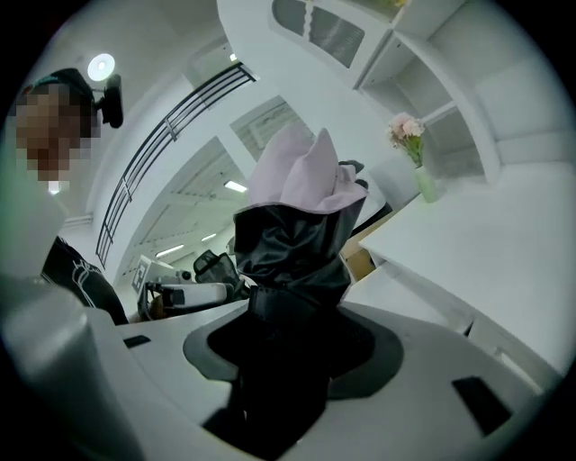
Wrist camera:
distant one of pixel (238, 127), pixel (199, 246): pixel (199, 246)
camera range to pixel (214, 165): 7.4 ft
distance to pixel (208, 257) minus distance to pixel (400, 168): 2.3 ft
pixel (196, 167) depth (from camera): 6.3 ft
